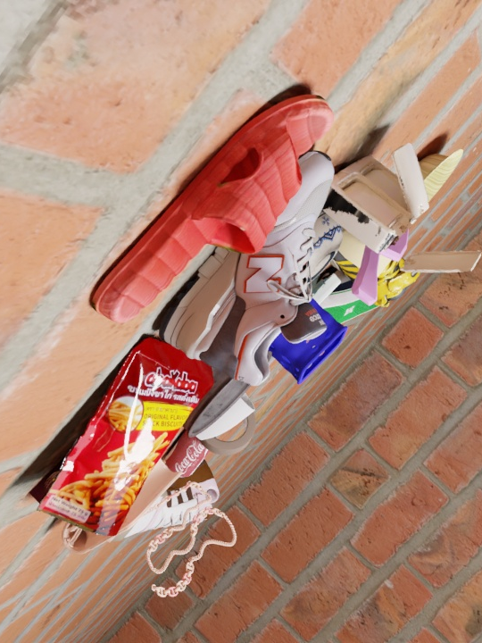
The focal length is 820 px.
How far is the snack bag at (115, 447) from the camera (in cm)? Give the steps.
Edges: (181, 351), (75, 525)
True size parallel to the image plane ≈ 21.2 cm
Apparent size = sqrt((181 - 75)^2 + (525 - 351)^2) = 204 px
Depth = focal length * true size / apparent size = 820 * 21.2 / 204 = 85.2 cm
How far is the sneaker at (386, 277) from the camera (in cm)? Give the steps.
Edges: (343, 273), (418, 274)
True size parallel to the image plane ≈ 10.7 cm
Apparent size = sqrt((418 - 343)^2 + (274 - 273)^2) = 75 px
Depth = focal length * true size / apparent size = 820 * 10.7 / 75 = 117.0 cm
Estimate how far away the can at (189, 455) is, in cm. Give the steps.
Edges: (197, 439), (173, 472)
True size parallel to the image plane ≈ 6.8 cm
Apparent size = sqrt((197 - 173)^2 + (472 - 439)^2) = 41 px
Depth = focal length * true size / apparent size = 820 * 6.8 / 41 = 136.0 cm
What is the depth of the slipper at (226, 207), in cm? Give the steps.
Edges: (324, 99), (117, 321)
True size parallel to the image plane ≈ 23.8 cm
Apparent size = sqrt((324 - 117)^2 + (321 - 99)^2) = 304 px
Depth = focal length * true size / apparent size = 820 * 23.8 / 304 = 64.2 cm
